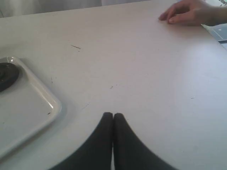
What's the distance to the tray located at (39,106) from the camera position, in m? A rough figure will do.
Roughly 0.31 meters.
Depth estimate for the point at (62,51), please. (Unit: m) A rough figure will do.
Roughly 0.43 meters from the viewpoint.
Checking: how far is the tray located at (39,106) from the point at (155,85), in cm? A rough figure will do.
It comes to 21 centimeters.
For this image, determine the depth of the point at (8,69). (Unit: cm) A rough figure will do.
Roughly 37 centimeters.
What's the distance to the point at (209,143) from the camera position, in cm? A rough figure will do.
23 centimeters from the camera.
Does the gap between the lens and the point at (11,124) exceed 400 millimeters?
No
